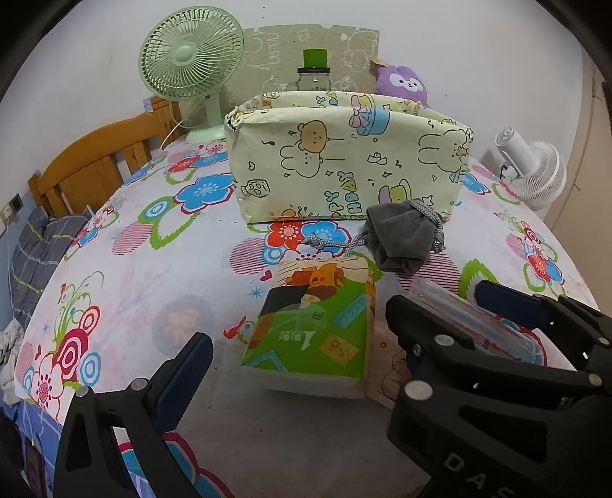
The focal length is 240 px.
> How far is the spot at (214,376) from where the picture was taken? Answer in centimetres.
Somewhere near 11.2 centimetres.
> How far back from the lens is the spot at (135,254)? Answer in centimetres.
18.2 centimetres from the camera.
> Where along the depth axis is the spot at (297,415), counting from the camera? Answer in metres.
Estimated at 0.100 metres.
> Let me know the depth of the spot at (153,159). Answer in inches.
Roughly 15.3 inches.
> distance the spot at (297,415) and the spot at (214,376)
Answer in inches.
roughly 1.9 inches
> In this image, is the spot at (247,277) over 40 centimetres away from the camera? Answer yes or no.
No
